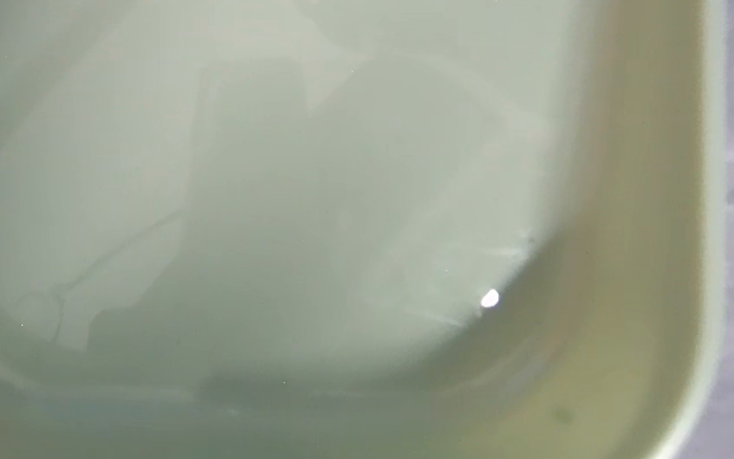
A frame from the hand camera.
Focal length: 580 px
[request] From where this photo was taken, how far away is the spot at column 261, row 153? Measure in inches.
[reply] 3.7 in
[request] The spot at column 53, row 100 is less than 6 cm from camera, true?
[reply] no
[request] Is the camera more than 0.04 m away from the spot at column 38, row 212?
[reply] yes
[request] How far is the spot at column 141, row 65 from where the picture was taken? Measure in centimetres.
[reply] 8.8 cm
